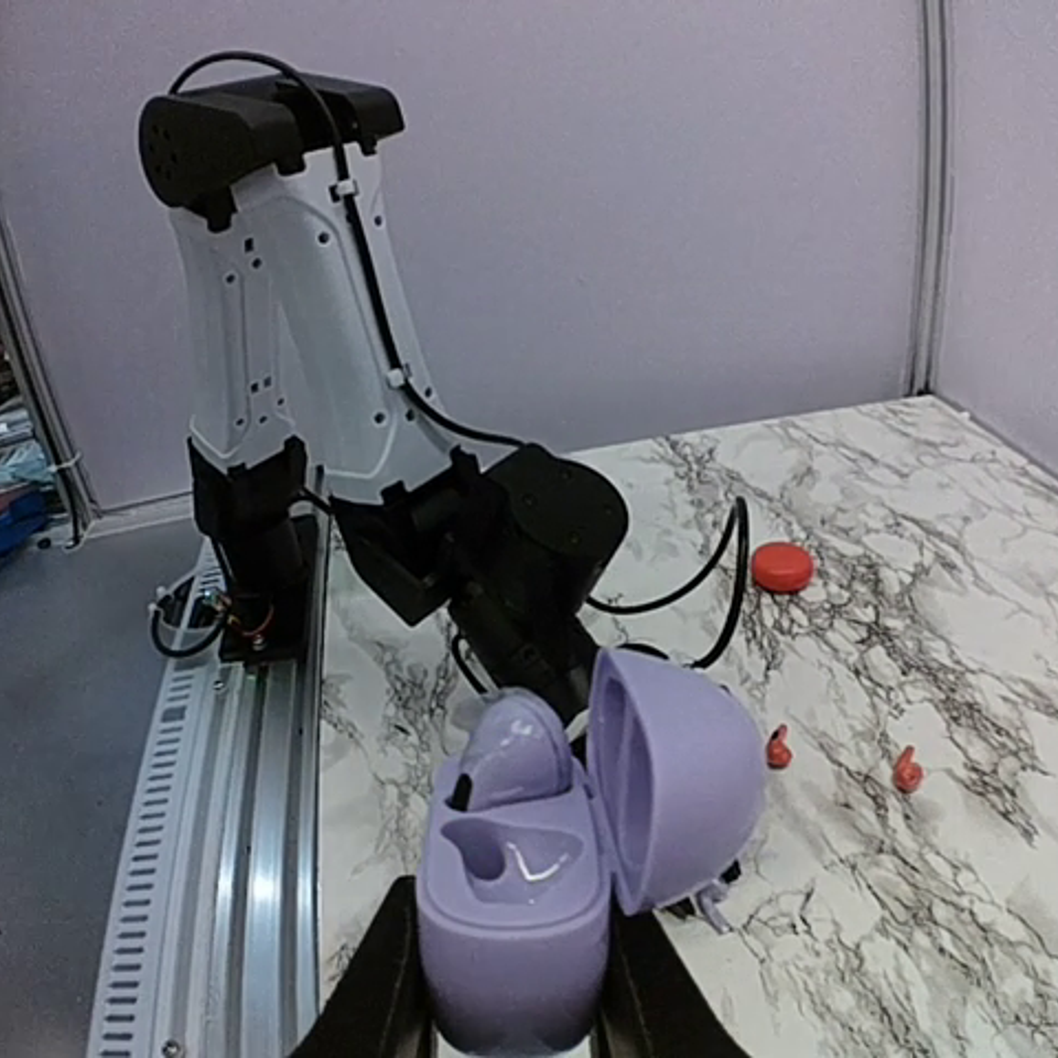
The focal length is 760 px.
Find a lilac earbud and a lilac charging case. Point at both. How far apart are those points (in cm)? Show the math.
Lilac earbud: pixel (514, 761), depth: about 9.1 cm
Lilac charging case: pixel (514, 882), depth: about 7.6 cm
Difference in the image plane: about 1.0 cm
Depth difference = 9.1 - 7.6 = 1.5 cm
Total distance = sqrt(difference in the image plane^2 + depth difference^2) = sqrt(1.0^2 + 1.5^2) = 1.8 cm
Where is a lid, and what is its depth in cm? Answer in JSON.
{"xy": [675, 743], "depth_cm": 7.9}
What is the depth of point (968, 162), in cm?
68.4
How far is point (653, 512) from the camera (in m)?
0.656
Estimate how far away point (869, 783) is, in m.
0.383
